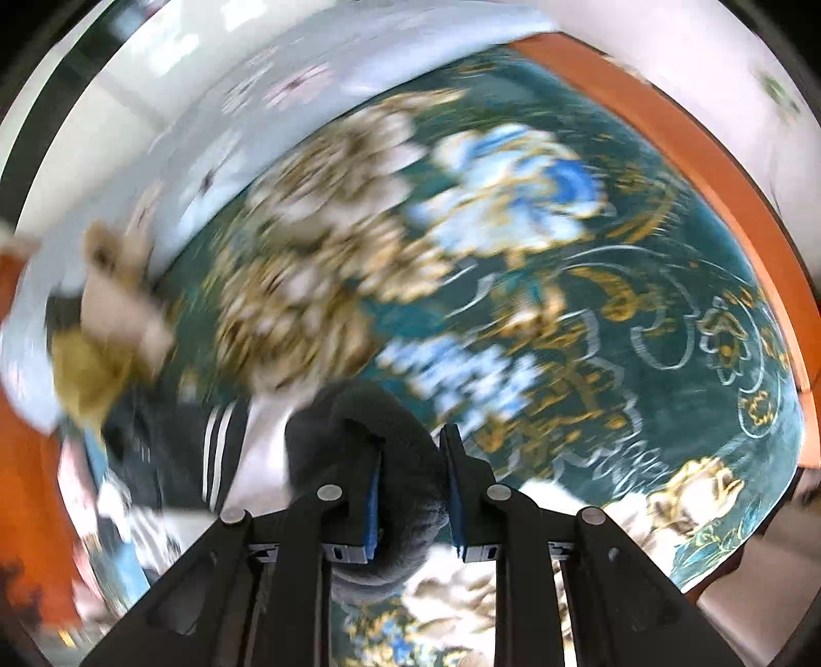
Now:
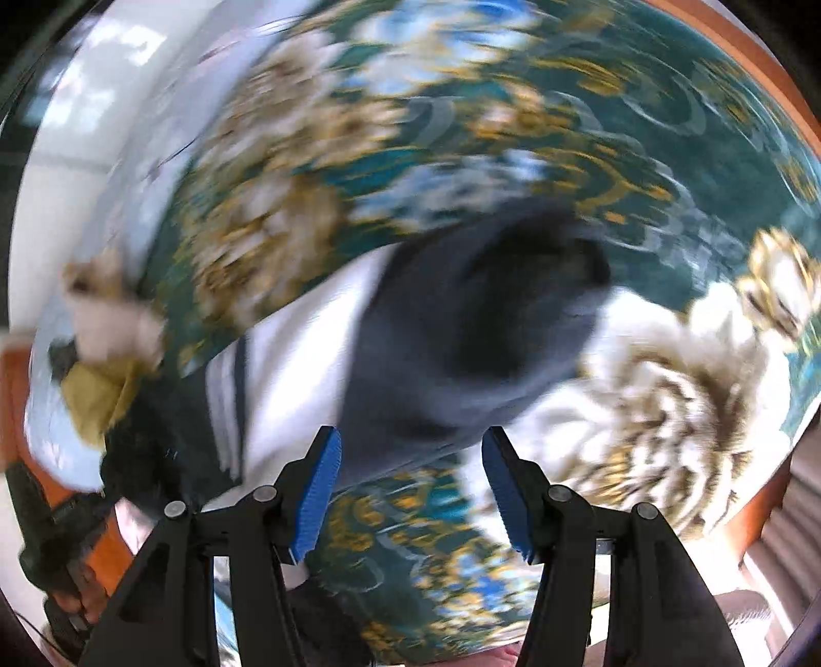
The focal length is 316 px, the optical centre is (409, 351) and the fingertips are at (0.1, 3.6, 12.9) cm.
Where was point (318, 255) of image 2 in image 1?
[341, 372]
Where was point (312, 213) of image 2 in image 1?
[345, 332]
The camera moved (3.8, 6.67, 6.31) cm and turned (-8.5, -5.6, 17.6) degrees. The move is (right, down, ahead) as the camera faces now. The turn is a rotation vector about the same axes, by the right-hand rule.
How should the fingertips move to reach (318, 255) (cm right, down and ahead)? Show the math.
In image 1: (341, 372)
Lens distortion: too large to triangulate
Depth ~ 23.2 cm
Right of the camera ~ -7.1 cm
Down from the camera ~ -7.5 cm
Offset = (right, down, depth) - fingertips = (-7.1, -7.5, 23.2) - (0.1, 3.6, 12.9) = (-7.2, -11.1, 10.3) cm
Between the fingers? no
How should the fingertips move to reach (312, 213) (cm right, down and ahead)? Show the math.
In image 1: (345, 332)
Lens distortion: too large to triangulate
Depth ~ 23.3 cm
Right of the camera ~ -8.0 cm
Down from the camera ~ -11.3 cm
Offset = (right, down, depth) - fingertips = (-8.0, -11.3, 23.3) - (0.1, 3.6, 12.9) = (-8.1, -14.9, 10.4) cm
Between the fingers? no
